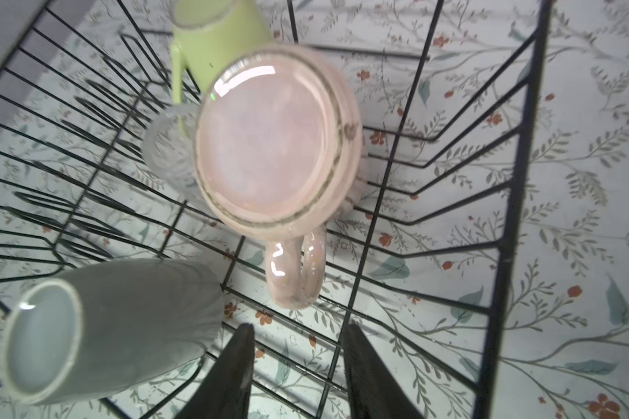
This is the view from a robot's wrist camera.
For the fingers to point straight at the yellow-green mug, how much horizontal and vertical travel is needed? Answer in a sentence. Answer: Correction is 5.6 centimeters left and 11.7 centimeters up.
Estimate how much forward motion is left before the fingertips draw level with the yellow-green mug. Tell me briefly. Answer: 13.4 centimeters or so.
